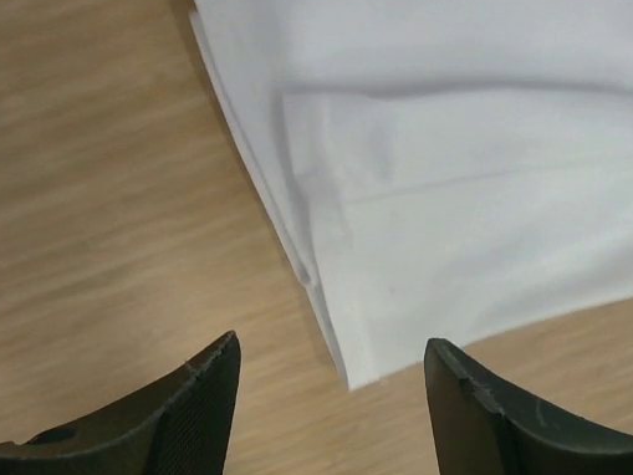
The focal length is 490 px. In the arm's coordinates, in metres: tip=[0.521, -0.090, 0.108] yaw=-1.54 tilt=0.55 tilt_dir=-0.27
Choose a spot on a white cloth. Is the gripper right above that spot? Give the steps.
White cloth: at (483, 159)
Where the gripper would land: (304, 257)
Gap right in the image ≈ 0.085 m
Gap up in the image ≈ 0.044 m
Image right, in the arm's axes = (cos(yaw), sin(yaw)) = (cos(-1.54), sin(-1.54)) = (0.031, -1.000)
Image up, in the arm's axes = (-sin(yaw), cos(yaw)) = (1.000, 0.031)
Move = gap right × image right + gap up × image up = 0.085 × (0.031, -1.000) + 0.044 × (1.000, 0.031) = (0.047, -0.084) m
Goal = tip + move = (0.521, -0.090) + (0.047, -0.084) = (0.568, -0.174) m
Length of the move = √(0.047² + (-0.084)²) = 0.096 m
Lined up (within 0.02 m)? 0.096 ≥ 0.02, so no
